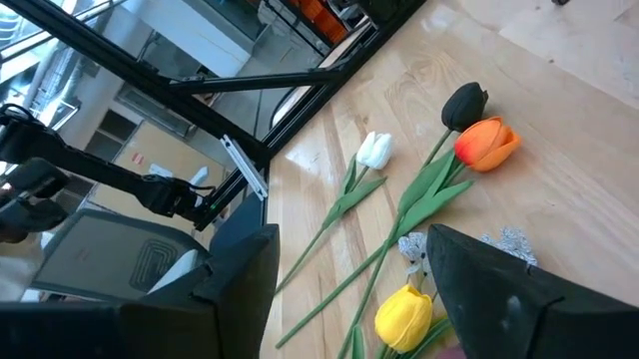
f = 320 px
Question: Tell me how far into the scene the yellow tulip at x=404, y=317 sits, measured from the camera. Use cm. Digits only.
Answer: 21.6

Question: From the jaws, how far left or right is the yellow tulip at x=404, y=317, in cm? Digits only. Positive means right.
Answer: 4.6

